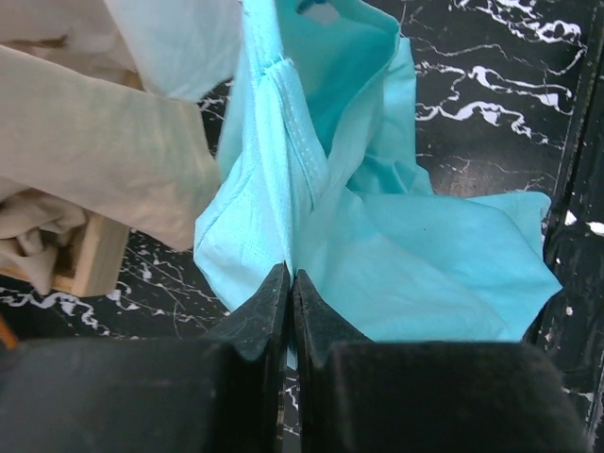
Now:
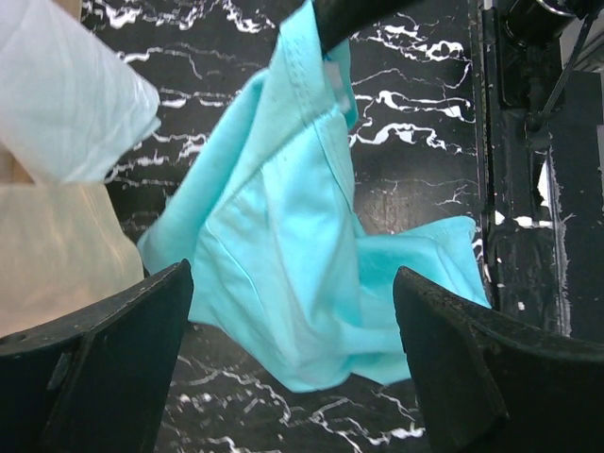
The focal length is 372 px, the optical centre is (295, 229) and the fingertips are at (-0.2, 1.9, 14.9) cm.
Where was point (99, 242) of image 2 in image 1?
[189, 152]
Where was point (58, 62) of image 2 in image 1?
out of view
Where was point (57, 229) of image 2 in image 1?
[159, 132]
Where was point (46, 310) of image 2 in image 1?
[141, 197]
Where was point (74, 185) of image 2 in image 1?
[175, 100]
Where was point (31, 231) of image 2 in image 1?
[141, 128]
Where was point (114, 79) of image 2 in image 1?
[226, 14]
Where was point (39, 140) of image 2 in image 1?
[157, 55]
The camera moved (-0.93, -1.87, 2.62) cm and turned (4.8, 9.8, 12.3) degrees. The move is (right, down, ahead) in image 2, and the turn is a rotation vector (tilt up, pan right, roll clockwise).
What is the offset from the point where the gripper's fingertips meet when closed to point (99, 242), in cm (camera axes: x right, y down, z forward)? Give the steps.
Match in image 1: (189, 152)
Lens distortion: small
Without the rotation = (189, 152) rotated by (-4.8, -9.8, -12.3) degrees = (106, 212)
Disparity in y = 212 - 242 = -30 px
Pixels from centre = 212 - 229 = -17 px
Depth = (focal length · move down - pixels from centre · move ahead) / disparity = (372 · (-1.87) - (-17) · 2.62) / (-30) = (-695.64 - (-44.54)) / (-30) = -651.1 / (-30) = 21.7 cm
Right of the camera = (x - centre x) · depth / focal length = (99 - 295) · 21.7 / 372 = -11.4 cm
Down from the camera = (y - centre y) · depth / focal length = (242 - 229) · 21.7 / 372 = 0.8 cm
From the fingertips = (right, down, depth) - fingertips = (-11.4, 0.8, 21.7) - (-0.2, 1.9, 14.9) = (-11.2, -1.1, 6.8) cm
Would the fingertips close on that exact spot? no
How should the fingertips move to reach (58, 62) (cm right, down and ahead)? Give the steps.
Match in image 1: out of view, so can't triangulate
Depth ≈ 18.0 cm
Right of the camera ≈ -11.7 cm
Down from the camera ≈ -8.2 cm
From the fingertips = (right, down, depth) - fingertips = (-11.7, -8.2, 18.0) - (-0.2, 1.9, 14.9) = (-11.5, -10.1, 3.1) cm
Would the fingertips close on that exact spot? no
